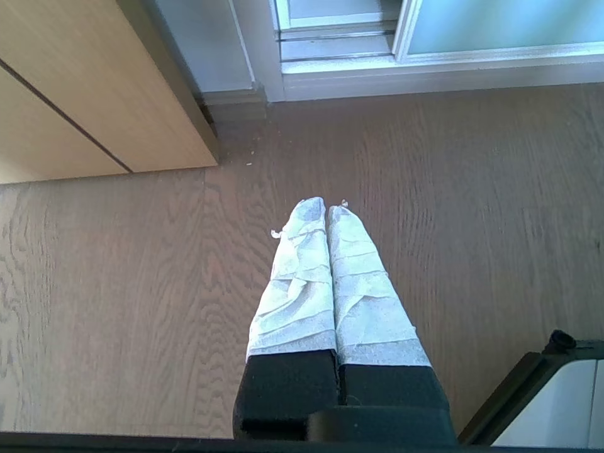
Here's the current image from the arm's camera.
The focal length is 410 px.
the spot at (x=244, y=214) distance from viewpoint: 727 mm
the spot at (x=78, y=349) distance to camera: 676 mm
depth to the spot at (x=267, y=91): 746 mm
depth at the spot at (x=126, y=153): 657 mm
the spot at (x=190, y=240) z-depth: 717 mm
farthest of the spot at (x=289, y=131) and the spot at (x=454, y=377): the spot at (x=289, y=131)
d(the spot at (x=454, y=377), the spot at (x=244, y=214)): 432 mm
